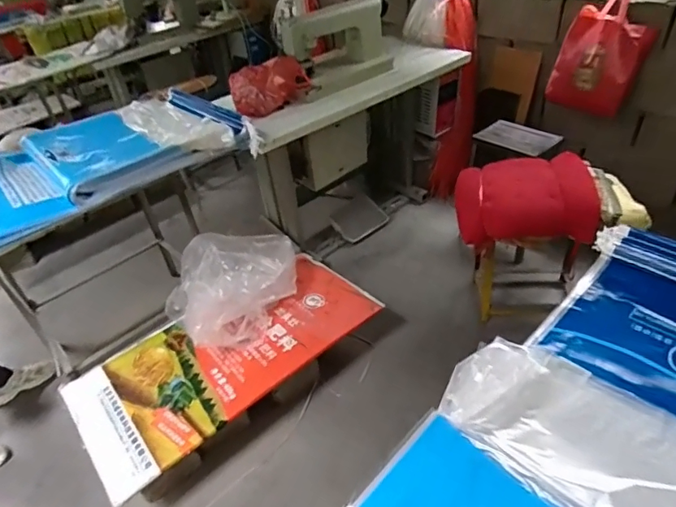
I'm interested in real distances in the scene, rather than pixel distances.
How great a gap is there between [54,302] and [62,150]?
72.5 centimetres

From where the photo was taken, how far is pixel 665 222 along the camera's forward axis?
2045 millimetres

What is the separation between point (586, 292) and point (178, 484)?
1.308 meters

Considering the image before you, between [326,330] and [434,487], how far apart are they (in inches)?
42.57

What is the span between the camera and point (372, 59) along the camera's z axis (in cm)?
202.5

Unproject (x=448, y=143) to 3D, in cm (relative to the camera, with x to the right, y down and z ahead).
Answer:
(59.8, -59.4, 252.2)

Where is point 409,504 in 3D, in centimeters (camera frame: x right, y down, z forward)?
(9.0, 31.4, 58.5)

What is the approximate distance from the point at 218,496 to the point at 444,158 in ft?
6.376

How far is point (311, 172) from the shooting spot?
209.7cm

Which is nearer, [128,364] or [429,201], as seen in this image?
[128,364]

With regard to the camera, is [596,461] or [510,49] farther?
[510,49]

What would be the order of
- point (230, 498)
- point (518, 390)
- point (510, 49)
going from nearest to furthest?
1. point (518, 390)
2. point (230, 498)
3. point (510, 49)

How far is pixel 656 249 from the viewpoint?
85.1 centimetres

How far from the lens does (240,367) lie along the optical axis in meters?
1.558

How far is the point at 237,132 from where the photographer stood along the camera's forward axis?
1.659m

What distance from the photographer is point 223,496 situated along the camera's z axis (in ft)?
4.773

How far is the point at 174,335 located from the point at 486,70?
1.930 m

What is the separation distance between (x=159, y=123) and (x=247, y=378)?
972mm

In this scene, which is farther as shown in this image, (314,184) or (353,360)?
(314,184)

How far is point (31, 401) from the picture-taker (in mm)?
1822

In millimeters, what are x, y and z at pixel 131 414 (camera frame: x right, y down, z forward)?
(-648, 505, 1464)

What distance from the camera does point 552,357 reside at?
75.0 centimetres

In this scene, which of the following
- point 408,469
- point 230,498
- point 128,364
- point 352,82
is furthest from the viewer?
point 352,82
